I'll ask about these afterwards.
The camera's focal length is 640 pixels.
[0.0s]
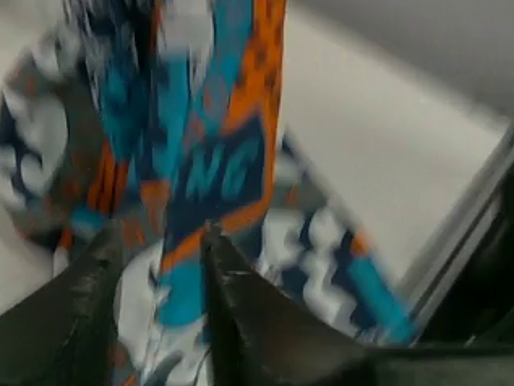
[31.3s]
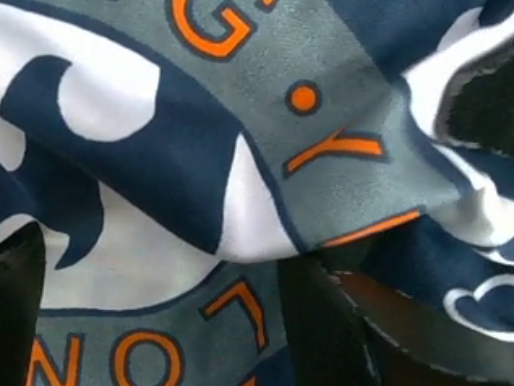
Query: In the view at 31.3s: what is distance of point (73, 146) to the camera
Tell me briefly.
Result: In camera coordinates, point (73, 146) has a depth of 121mm.
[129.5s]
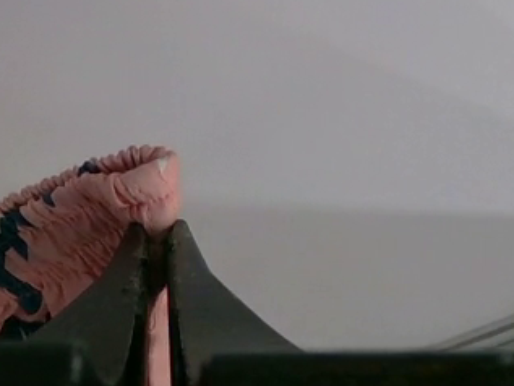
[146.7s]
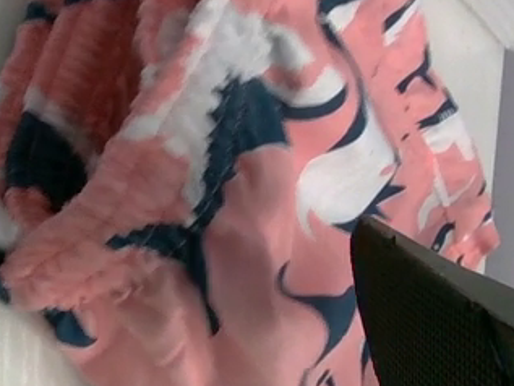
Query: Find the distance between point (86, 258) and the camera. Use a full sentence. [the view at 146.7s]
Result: Relative to the camera, point (86, 258) sits at a depth of 139mm.
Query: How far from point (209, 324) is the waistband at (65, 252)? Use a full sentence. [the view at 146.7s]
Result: Measured in 3D, the distance from the waistband at (65, 252) to point (209, 324) is 43mm.
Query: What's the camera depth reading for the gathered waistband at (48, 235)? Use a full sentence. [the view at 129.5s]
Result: The distance from the camera to the gathered waistband at (48, 235) is 172mm.
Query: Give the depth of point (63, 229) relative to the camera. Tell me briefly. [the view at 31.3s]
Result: The range from the camera to point (63, 229) is 138mm.
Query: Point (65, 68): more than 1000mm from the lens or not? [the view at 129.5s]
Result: no
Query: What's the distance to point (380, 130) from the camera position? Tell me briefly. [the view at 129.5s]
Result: The range from the camera to point (380, 130) is 724mm.
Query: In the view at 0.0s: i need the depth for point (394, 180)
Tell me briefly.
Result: The camera sees point (394, 180) at a depth of 656mm.
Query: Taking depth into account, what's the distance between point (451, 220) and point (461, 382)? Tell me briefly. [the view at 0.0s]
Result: Point (451, 220) and point (461, 382) sit about 628mm from each other.
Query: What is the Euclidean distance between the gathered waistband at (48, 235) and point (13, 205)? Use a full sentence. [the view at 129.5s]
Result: The distance separating the gathered waistband at (48, 235) and point (13, 205) is roughly 13mm.
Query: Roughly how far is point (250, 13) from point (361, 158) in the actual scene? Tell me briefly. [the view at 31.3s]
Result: Between point (250, 13) and point (361, 158), the distance is 36mm.
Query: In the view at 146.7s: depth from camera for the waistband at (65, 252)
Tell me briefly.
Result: The waistband at (65, 252) lies at roughly 137mm from the camera.
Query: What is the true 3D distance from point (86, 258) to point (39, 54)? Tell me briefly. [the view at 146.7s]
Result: As the crow flies, point (86, 258) to point (39, 54) is 58mm.
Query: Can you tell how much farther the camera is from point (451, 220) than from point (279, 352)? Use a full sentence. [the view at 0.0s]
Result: From the viewpoint, point (451, 220) is farther than point (279, 352) by approximately 562mm.
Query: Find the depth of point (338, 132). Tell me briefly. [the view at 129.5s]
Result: The depth at point (338, 132) is 719mm.
